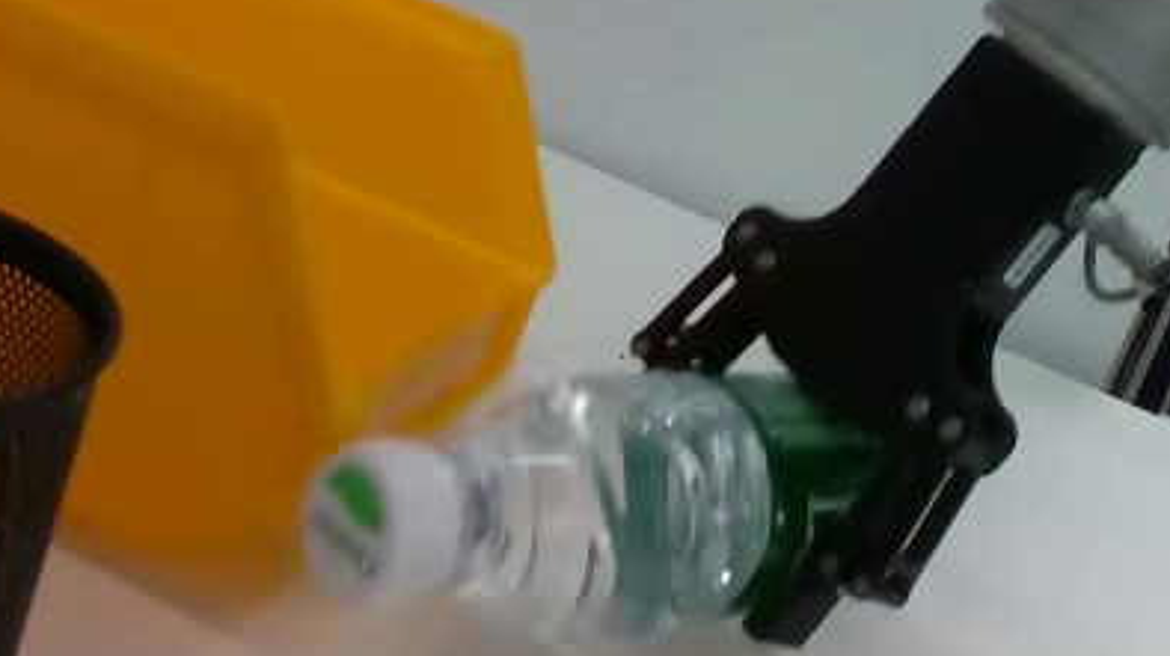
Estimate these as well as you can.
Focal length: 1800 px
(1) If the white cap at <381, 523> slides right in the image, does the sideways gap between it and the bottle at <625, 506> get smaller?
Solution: yes
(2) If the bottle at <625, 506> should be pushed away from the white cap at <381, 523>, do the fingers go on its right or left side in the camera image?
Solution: left
